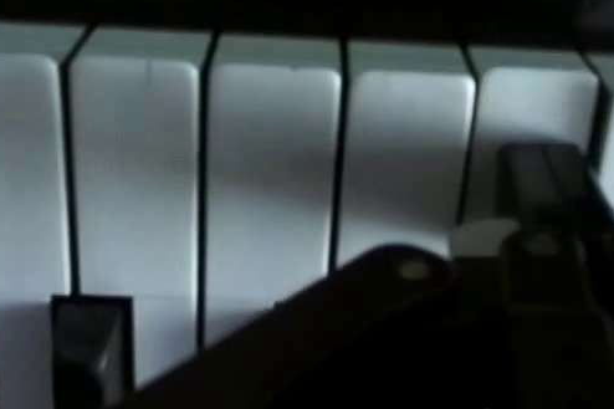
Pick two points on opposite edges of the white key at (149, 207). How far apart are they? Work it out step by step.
True size ≈ 2.2 cm
Edges: (76, 205), (199, 210)
Size in the image = √((199 − 76)² + (210 − 205)²) = 123 px
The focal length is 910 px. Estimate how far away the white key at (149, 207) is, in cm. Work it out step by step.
Distance = focal length × true size / size in the image = 910 × 2.2 / 123 = 16.3 cm
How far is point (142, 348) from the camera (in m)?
0.176
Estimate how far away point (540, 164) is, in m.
0.156
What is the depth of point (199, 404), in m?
0.094
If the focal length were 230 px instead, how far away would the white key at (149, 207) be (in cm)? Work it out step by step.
Distance = focal length × true size / size in the image = 230 × 2.2 / 123 = 4.1 cm
